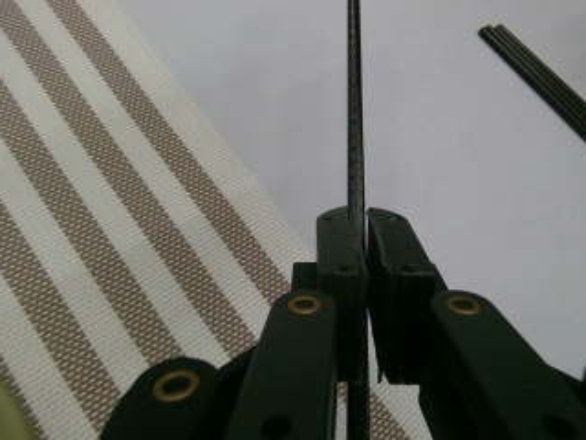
What is the true 3D distance from the point at (x=140, y=244) to the point at (x=365, y=39)? About 15.8 cm.
In this image, which is closer: the point at (x=387, y=283) or the striped mat located at (x=74, y=230)? (Use none if it's out of view.) The point at (x=387, y=283).
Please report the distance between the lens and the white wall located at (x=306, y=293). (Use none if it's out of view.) none
